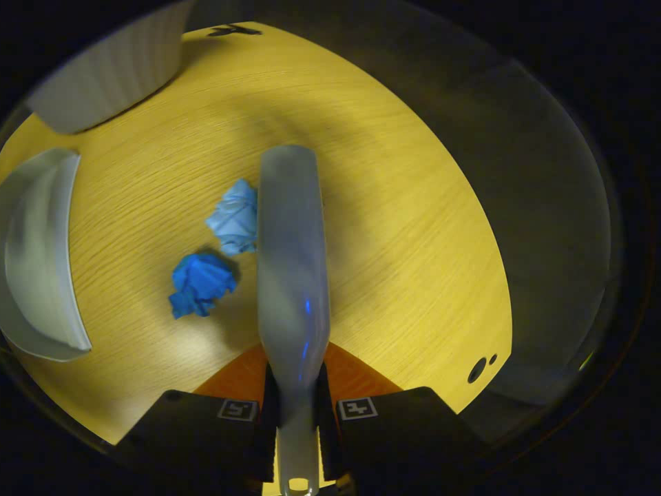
(1) Find the distance between the dark wad at (200,282) and the camera. Answer in m. Format: JSON
Solution: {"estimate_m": 0.117}
(2) What depth would a depth sensor at the camera report for the spot at pixel (425,156) in m? Format: JSON
Solution: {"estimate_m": 0.221}
(3) Checking: how far is the spot at pixel (198,102) from my camera right now in m? Format: JSON
Solution: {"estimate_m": 0.134}
(4) I'm trying to figure out if the spot at pixel (164,178) or the spot at pixel (215,396) is closer to the camera. Which? Format: JSON
Solution: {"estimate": "spot at pixel (215,396)"}
(5) The spot at pixel (375,184) is it farther from camera than the spot at pixel (244,259)? Format: JSON
Solution: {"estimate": true}
